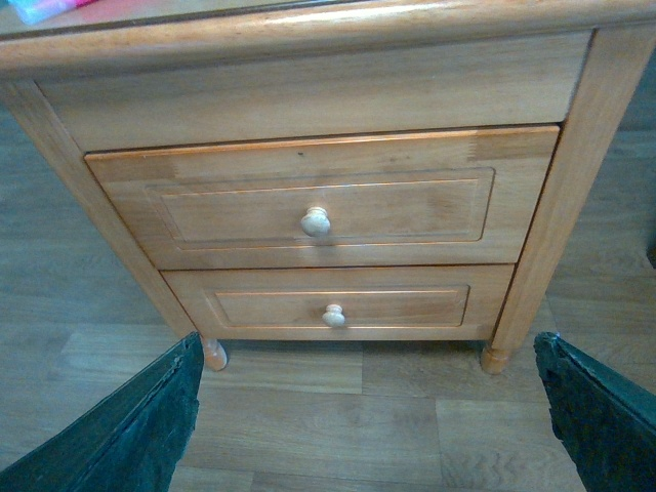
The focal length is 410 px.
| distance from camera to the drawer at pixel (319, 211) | 352 mm |
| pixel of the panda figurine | Panda figurine not visible |
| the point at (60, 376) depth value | 670 mm |
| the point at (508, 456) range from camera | 510 mm |
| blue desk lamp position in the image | Not in frame |
